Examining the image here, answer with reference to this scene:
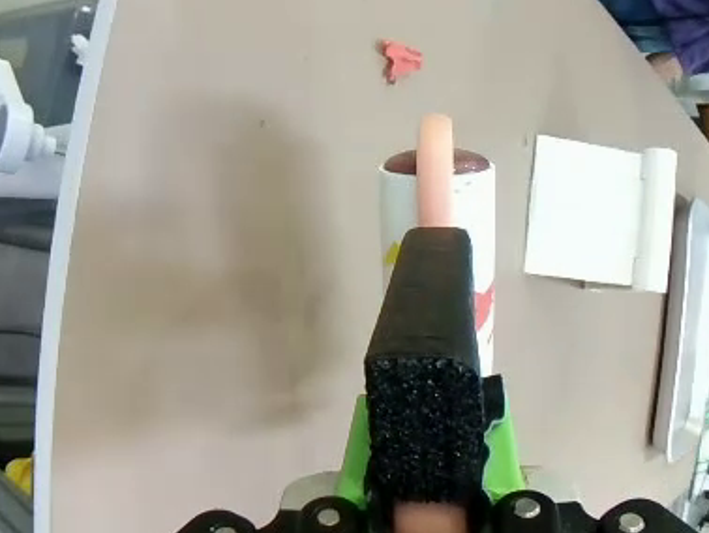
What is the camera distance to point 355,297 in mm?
337

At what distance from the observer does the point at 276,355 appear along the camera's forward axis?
0.982ft

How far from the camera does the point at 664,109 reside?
30.25 inches

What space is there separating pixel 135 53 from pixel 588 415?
1.758ft

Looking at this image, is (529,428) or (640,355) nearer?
(529,428)

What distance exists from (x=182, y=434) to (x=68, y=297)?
0.076 meters

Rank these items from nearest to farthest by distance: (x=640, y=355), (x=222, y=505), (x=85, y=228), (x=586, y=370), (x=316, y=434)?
(x=85, y=228) < (x=222, y=505) < (x=316, y=434) < (x=586, y=370) < (x=640, y=355)

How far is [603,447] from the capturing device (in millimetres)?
664

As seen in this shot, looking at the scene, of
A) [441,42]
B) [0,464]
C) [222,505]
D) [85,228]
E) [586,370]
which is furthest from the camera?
[0,464]

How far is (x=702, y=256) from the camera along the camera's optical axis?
0.975 meters

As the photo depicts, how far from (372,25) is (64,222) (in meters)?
0.187

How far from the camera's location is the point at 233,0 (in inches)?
10.31

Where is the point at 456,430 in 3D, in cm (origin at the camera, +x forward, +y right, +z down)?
(11.1, 1.7, 2.7)

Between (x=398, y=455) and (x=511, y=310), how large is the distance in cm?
37.3

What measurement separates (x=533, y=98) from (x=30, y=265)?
0.873 meters

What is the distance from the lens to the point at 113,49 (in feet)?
0.732

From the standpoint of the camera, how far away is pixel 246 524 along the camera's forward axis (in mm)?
98

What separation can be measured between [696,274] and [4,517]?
3.129 feet

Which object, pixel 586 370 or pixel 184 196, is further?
pixel 586 370

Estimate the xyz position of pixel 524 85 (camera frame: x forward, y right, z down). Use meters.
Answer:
(0.463, 0.121, -0.128)

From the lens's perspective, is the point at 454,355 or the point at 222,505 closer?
the point at 454,355

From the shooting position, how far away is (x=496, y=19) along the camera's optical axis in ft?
1.395

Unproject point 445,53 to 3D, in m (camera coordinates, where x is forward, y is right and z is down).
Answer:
(0.383, 0.053, -0.124)
